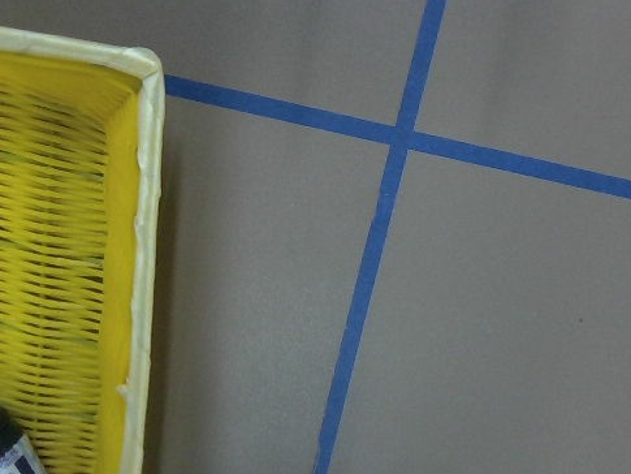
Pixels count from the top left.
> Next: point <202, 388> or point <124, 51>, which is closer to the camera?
Point <124, 51>.
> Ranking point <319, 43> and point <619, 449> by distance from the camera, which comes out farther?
Point <619, 449>.
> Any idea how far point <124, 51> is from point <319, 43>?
107 millimetres.
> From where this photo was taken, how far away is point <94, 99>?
277 millimetres.
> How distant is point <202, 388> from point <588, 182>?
245 millimetres.
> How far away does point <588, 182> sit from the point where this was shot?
326 millimetres.
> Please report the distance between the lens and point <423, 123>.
318 millimetres.
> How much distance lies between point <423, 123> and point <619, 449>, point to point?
234 millimetres.
